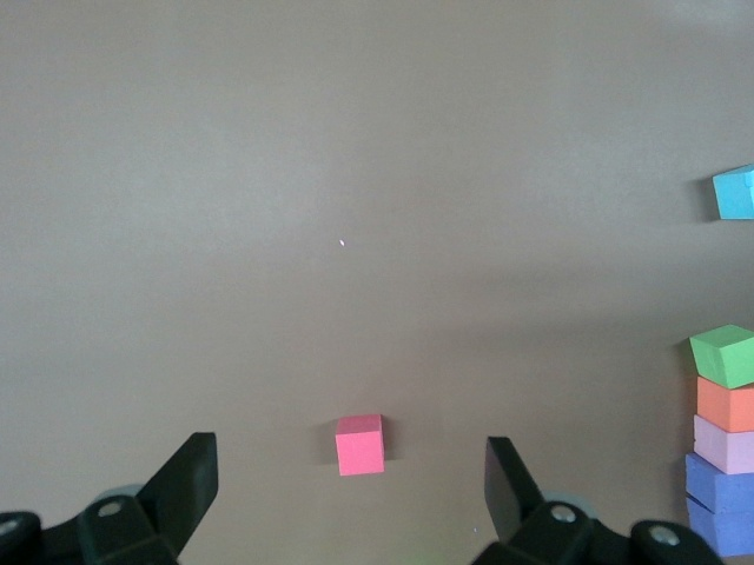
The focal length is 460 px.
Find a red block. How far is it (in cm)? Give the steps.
Pixel: (359, 445)
Edge pixels: (357, 415), (362, 474)
Size in the image = √((362 - 357)² + (474 - 415)²) = 59 px
True size ≈ 7.9 cm
Depth = focal length · true size / size in the image = 460 · 7.9 / 59 = 61.6 cm
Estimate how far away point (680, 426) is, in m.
0.677
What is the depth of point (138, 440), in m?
0.668
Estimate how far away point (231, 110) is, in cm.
60.9
